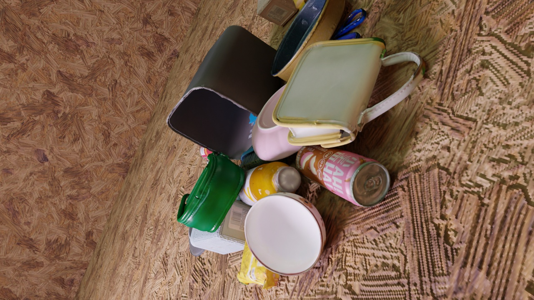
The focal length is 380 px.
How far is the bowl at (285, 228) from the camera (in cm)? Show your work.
Edges: (285, 192), (285, 275)
Actual size ≈ 11.6 cm
Apparent size = 275 − 192 = 83 px
Distance from the camera = focal length × actual size ÷ apparent size = 380 × 11.6 ÷ 83 = 53.1 cm
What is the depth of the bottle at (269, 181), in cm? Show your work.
Edges: (238, 195), (300, 175)
Actual size ≈ 10.7 cm
Apparent size = √((300 − 238)² + (195 − 175)²) = 65 px
Distance from the camera = focal length × actual size ÷ apparent size = 380 × 10.7 ÷ 65 = 62.6 cm
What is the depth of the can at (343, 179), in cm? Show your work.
Edges: (300, 150), (387, 193)
Actual size ≈ 12.8 cm
Apparent size = √((387 − 300)² + (193 − 150)²) = 97 px
Distance from the camera = focal length × actual size ÷ apparent size = 380 × 12.8 ÷ 97 = 50.1 cm
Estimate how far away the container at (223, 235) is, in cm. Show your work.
Edges: (188, 230), (244, 230)
Actual size ≈ 10.6 cm
Apparent size = 244 − 188 = 56 px
Distance from the camera = focal length × actual size ÷ apparent size = 380 × 10.6 ÷ 56 = 71.9 cm
